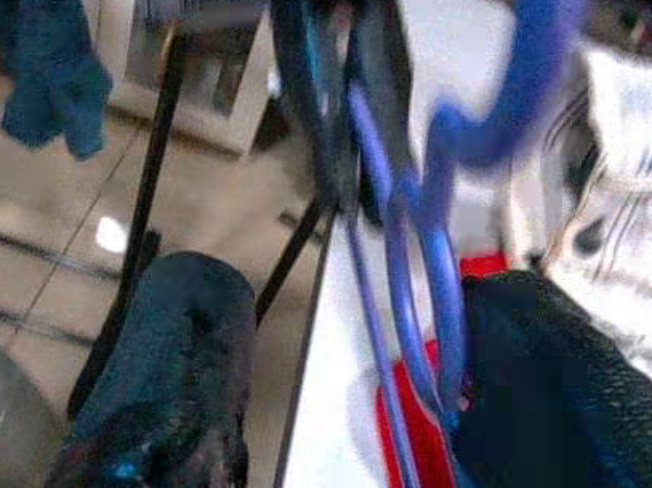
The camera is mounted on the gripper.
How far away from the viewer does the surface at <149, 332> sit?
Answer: 7.3 cm.
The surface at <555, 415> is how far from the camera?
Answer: 6.9 cm.
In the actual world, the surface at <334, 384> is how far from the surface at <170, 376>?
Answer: 27.2 cm.
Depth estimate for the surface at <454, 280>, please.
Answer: 9.1 cm.
